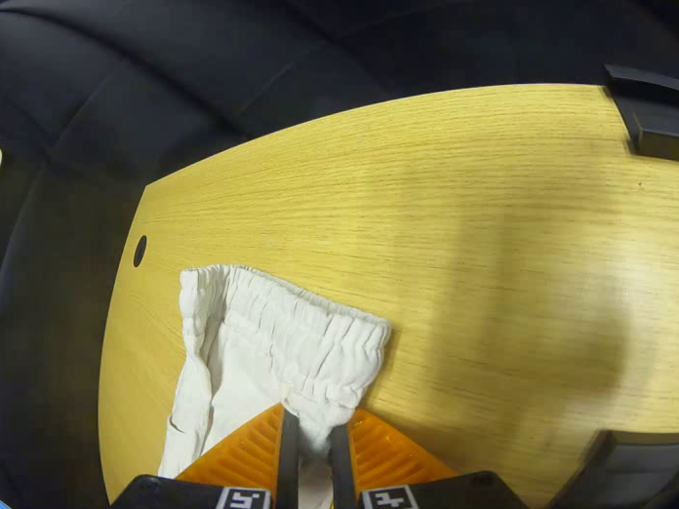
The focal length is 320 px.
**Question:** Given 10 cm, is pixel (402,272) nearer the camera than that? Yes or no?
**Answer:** No.

